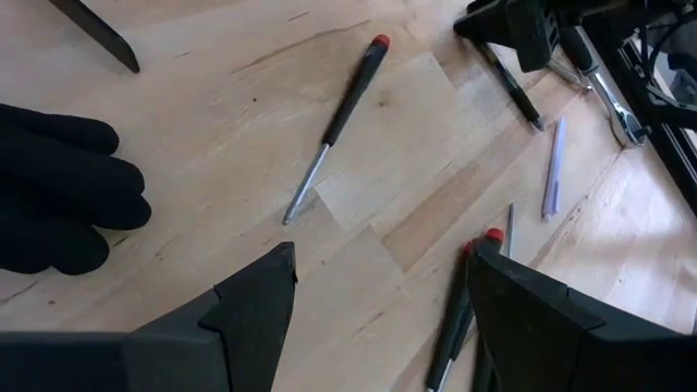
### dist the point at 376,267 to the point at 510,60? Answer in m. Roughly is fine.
0.29 m

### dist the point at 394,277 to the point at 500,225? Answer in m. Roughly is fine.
0.12 m

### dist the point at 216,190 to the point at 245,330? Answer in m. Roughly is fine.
0.15 m

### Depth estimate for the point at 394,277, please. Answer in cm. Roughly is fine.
24 cm

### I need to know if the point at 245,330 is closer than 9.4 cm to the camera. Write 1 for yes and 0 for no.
1

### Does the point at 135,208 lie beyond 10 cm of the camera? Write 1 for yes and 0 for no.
1

